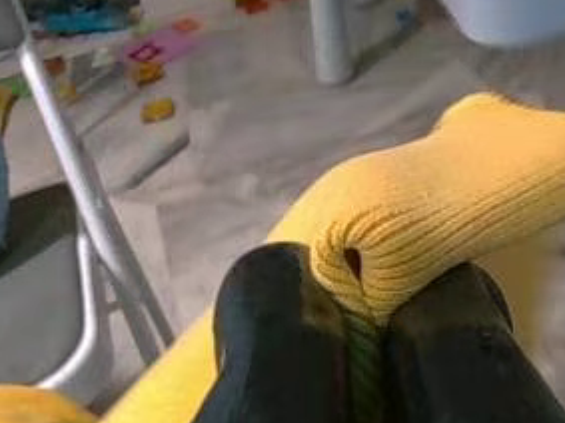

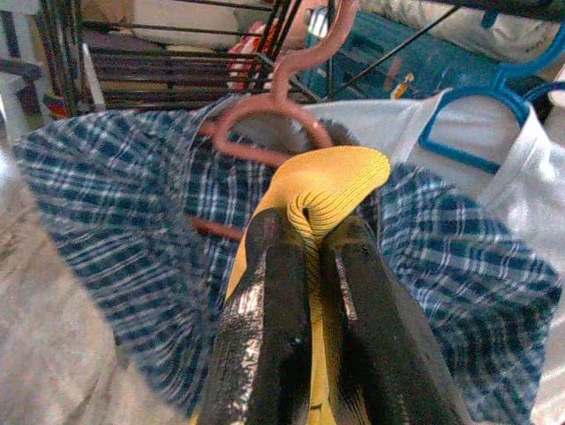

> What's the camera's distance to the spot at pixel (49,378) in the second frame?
The distance between the camera and the spot at pixel (49,378) in the second frame comes out to 29.3 in.
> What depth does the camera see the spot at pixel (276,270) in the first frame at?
The estimated depth of the spot at pixel (276,270) in the first frame from the camera is 3.1 in.
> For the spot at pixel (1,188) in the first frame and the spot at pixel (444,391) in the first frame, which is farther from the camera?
When the spot at pixel (1,188) in the first frame and the spot at pixel (444,391) in the first frame are compared by camera distance, the farther is the spot at pixel (1,188) in the first frame.
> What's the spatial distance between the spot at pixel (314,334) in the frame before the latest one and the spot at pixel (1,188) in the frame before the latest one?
Between the spot at pixel (314,334) in the frame before the latest one and the spot at pixel (1,188) in the frame before the latest one, the distance is 29.5 in.
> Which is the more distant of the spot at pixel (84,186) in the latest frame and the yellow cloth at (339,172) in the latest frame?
For the spot at pixel (84,186) in the latest frame versus the yellow cloth at (339,172) in the latest frame, the deeper object is the spot at pixel (84,186) in the latest frame.
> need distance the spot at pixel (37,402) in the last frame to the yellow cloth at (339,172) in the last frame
The distance separating the spot at pixel (37,402) in the last frame and the yellow cloth at (339,172) in the last frame is roughly 35.3 in.
